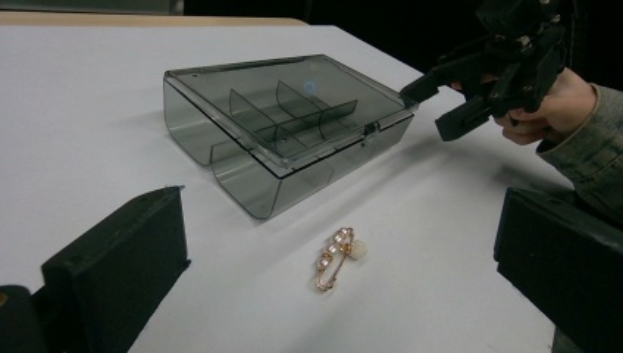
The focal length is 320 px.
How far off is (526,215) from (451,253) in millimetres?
181

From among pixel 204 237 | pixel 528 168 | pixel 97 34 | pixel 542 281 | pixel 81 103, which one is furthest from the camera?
pixel 528 168

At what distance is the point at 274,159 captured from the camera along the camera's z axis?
186mm

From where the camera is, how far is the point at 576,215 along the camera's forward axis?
0.229ft

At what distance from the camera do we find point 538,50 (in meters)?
0.264

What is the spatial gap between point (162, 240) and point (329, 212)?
170 mm

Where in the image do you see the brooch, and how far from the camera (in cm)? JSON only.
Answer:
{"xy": [335, 258], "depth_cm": 20.0}

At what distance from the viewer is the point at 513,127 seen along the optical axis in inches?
12.85

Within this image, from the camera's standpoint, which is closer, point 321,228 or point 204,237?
point 204,237

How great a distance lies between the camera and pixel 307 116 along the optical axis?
0.276m

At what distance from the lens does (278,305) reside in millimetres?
172

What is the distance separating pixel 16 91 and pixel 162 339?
0.750ft

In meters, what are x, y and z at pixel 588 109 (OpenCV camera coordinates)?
(0.261, -0.063, 0.298)

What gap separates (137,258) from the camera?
0.066 m

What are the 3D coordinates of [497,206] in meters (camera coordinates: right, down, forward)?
(0.181, 0.029, 0.310)

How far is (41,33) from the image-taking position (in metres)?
0.313

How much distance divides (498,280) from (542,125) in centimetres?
18.2

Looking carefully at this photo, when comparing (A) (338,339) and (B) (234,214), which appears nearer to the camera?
(A) (338,339)
